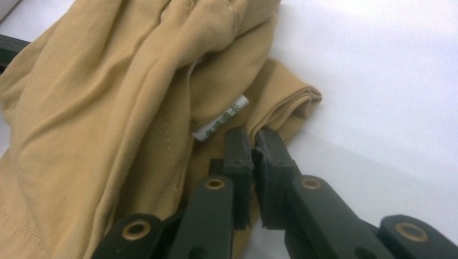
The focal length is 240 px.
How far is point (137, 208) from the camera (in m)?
0.085
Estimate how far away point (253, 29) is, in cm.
10.4
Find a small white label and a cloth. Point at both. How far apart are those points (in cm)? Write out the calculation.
Small white label: at (219, 125), depth ≈ 9.9 cm
Cloth: at (97, 124), depth ≈ 9.7 cm
Difference across the image ≈ 5.0 cm
Depth difference = 9.9 - 9.7 = 0.2 cm
Total distance = √(difference across the image² + depth difference²) = √(5.0² + 0.2²) = 5.0 cm
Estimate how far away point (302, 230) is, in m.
0.064
